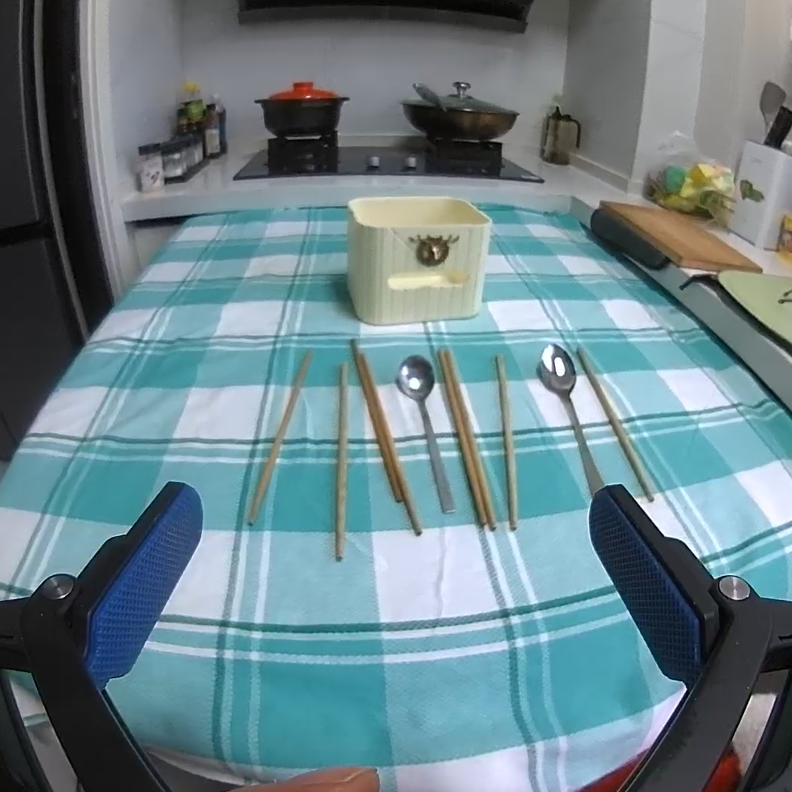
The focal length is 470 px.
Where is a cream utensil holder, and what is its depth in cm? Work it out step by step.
Position in the image: (415, 252)
Edges: (348, 261), (485, 261)
Size in pixels = 485 - 348 = 137 px
Physical size: about 16.0 cm
Distance = focal length * physical size / size in pixels = 470 * 16.0 / 137 = 54.9 cm
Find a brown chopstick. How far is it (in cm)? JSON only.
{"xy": [303, 371], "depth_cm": 46.9}
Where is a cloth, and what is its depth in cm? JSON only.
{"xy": [461, 660], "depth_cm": 23.0}
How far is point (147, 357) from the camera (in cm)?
47.7
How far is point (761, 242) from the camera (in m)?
0.81
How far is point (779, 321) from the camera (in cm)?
46.2
